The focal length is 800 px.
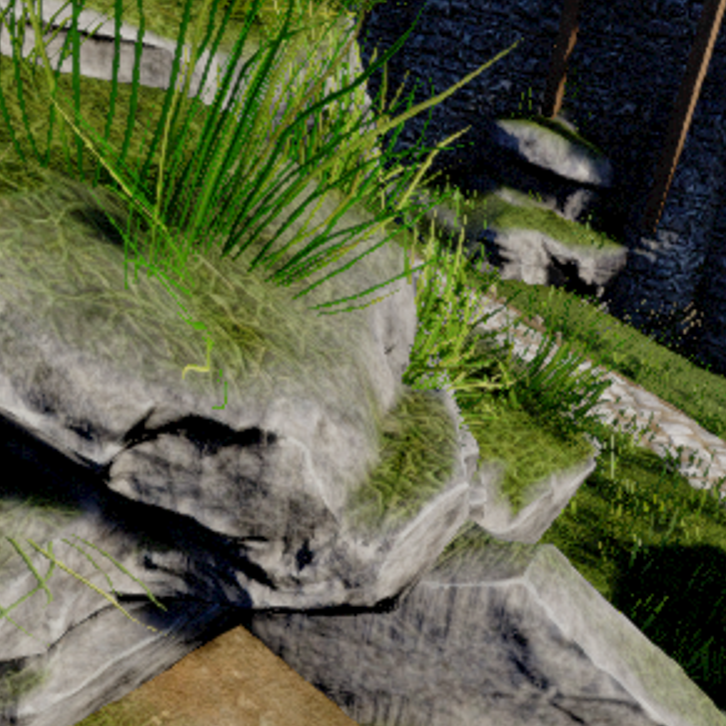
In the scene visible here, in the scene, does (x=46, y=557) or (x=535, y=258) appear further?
(x=535, y=258)

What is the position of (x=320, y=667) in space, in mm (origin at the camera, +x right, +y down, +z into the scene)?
(-159, 1122, 2808)

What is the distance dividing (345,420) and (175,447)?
0.44 metres

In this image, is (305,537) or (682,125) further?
(682,125)

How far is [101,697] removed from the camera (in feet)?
7.35

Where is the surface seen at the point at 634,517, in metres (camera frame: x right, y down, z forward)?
(2.90, 1.66, 8.15)

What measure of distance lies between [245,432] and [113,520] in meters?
0.48

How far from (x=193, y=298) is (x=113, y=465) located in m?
0.48

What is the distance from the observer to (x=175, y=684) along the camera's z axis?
8.19 feet

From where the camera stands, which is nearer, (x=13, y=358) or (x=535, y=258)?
(x=13, y=358)

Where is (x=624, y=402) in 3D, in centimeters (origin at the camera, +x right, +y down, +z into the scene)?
(361, 58, 1079)

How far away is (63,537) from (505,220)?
16851mm

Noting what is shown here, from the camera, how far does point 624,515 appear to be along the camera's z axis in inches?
324

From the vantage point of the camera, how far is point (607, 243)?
717 inches

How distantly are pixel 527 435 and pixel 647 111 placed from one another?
51.0ft

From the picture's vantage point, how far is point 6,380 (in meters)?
1.57

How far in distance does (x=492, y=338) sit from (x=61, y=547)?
13.3ft

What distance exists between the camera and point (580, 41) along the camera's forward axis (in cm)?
1862

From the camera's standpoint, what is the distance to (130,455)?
1.79 metres

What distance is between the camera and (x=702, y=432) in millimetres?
10237

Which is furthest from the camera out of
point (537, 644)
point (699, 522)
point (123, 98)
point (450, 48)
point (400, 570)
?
point (450, 48)

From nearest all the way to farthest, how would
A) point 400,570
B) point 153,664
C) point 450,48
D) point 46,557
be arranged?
point 46,557, point 400,570, point 153,664, point 450,48

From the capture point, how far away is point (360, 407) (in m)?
2.12
